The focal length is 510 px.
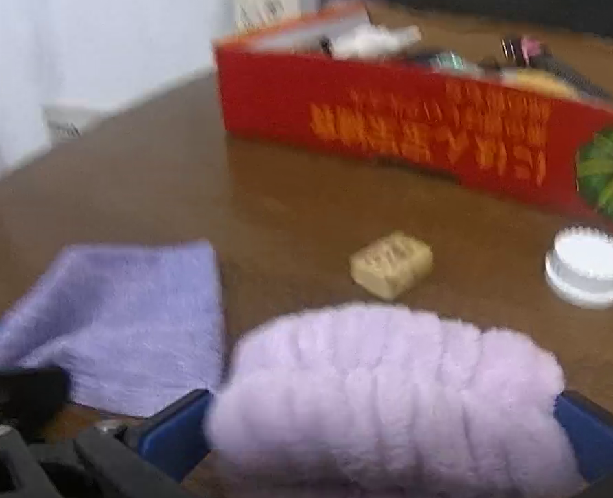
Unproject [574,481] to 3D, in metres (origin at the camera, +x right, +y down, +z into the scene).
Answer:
(0.062, 0.055, 0.099)

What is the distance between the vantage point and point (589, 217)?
250 millimetres

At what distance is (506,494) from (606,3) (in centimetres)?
43.4

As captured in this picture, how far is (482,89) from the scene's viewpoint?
25.0 centimetres

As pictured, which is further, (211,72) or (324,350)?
(211,72)

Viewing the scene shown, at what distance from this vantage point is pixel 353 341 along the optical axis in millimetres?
124

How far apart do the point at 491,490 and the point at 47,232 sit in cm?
28.3

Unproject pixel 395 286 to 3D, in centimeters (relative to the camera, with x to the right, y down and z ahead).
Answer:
(3.7, 1.6, 21.2)

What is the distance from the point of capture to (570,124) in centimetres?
23.1

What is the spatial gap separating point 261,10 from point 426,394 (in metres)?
0.507

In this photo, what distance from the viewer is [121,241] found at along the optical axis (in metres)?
0.270

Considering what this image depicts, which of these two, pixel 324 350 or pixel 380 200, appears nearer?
pixel 324 350

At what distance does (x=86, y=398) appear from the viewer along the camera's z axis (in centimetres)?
17.3

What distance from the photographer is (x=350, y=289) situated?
0.729 ft

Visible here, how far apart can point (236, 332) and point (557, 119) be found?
0.188 metres

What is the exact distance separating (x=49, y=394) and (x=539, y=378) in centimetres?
16.1

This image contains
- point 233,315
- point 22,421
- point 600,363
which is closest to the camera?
point 22,421

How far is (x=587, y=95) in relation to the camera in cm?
28.4

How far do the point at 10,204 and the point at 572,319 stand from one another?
0.363 m

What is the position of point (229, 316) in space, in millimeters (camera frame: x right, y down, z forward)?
(-33, 28, 214)

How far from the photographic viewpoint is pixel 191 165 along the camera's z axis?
343mm

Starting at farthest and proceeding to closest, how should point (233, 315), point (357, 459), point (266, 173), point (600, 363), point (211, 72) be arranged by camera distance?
1. point (211, 72)
2. point (266, 173)
3. point (233, 315)
4. point (600, 363)
5. point (357, 459)
